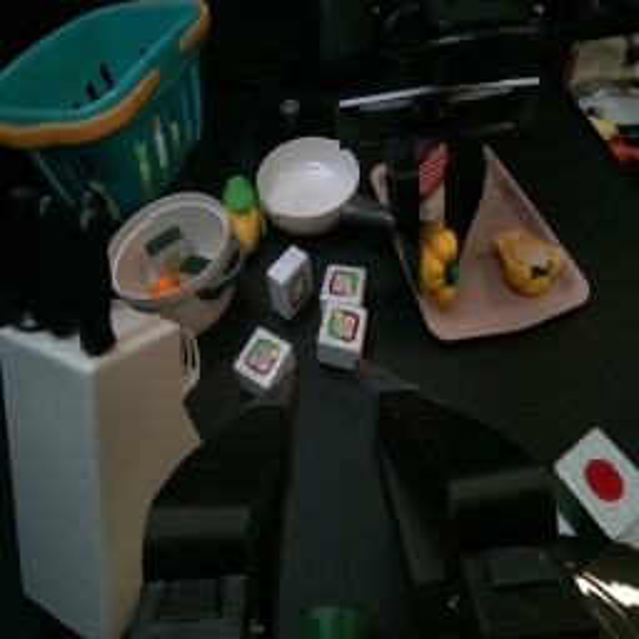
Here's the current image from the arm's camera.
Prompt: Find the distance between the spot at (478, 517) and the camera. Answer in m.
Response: 0.055m

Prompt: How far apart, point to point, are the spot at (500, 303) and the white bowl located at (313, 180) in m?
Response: 0.251m

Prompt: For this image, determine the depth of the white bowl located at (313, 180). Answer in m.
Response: 0.498m

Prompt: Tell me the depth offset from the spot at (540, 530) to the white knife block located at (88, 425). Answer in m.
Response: 0.156m

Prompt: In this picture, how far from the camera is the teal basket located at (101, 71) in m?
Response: 0.578m

